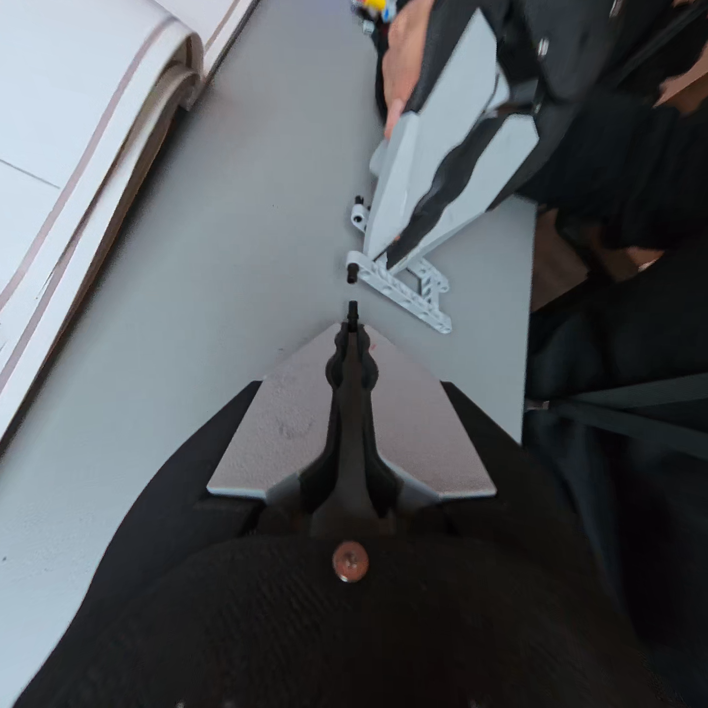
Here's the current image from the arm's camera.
### Depth of the point at x=379, y=295 from the viewer? Tell me briefly.
Roughly 18.1 cm.

### Compute the depth of the point at x=402, y=94 in camera coordinates. Tell me briefly.
It's about 14.5 cm away.

### Say the depth of the point at x=628, y=113. Tell me briefly.
I'd say 27.0 cm.

### From the camera, how far is the point at x=205, y=475? Tell me briefly.
6.7 cm.

### Depth reading at the point at x=233, y=285? Tell me briefly.
Estimated at 13.8 cm.

### Let me know the depth of the point at x=84, y=488. Tell me briefly.
Roughly 9.7 cm.

